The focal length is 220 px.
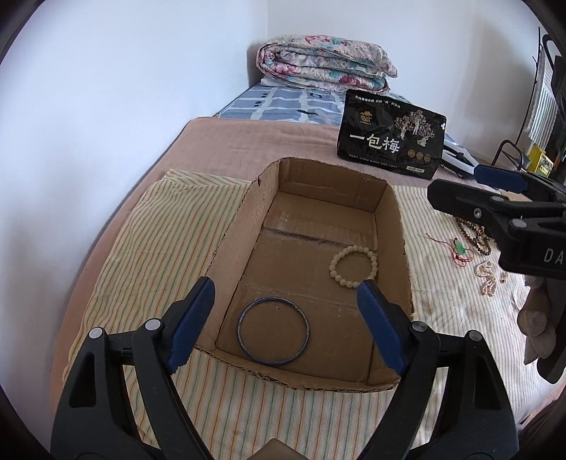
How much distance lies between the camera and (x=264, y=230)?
0.278m

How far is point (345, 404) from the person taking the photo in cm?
14.4

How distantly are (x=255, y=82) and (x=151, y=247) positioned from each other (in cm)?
118.9

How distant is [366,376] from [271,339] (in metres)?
0.101

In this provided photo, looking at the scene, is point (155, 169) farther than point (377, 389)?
Yes

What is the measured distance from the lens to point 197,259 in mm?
244

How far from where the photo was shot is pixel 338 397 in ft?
0.490

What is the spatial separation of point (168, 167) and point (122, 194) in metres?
0.109

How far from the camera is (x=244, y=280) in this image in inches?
9.02

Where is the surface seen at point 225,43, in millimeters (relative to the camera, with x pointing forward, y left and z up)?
(585, 216, 666)

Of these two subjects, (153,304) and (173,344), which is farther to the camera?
(153,304)

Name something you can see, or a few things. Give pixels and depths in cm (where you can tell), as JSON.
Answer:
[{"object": "pale bead bracelet", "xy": [353, 266]}, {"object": "box", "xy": [393, 226], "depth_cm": 23.4}, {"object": "striped cloth", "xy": [117, 269], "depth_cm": 22.5}, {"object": "red cord", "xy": [456, 256]}, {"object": "dark bangle", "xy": [273, 331]}]

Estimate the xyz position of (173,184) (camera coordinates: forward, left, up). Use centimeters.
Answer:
(33.8, 18.9, 6.6)

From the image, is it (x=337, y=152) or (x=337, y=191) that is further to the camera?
(x=337, y=152)

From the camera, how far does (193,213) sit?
0.959 feet

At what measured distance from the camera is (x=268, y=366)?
166mm

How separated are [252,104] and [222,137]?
0.380 metres

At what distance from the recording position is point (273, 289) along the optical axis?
0.737 ft
